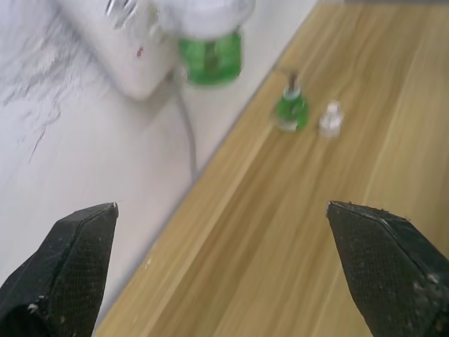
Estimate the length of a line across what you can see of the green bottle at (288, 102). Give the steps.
Physical span ≈ 3.8 cm
Edges: (278, 102), (306, 102)
Span in the image = 306 - 278 = 28 px
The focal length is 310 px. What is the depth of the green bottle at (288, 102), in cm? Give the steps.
Depth = focal length * physical span / span in the image = 310 * 3.8 / 28 = 42.1 cm
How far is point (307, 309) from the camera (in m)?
0.311
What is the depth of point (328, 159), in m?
0.403
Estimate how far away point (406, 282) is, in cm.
6.5
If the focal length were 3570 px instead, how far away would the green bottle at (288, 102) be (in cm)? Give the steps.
Depth = focal length * physical span / span in the image = 3570 * 3.8 / 28 = 484.5 cm
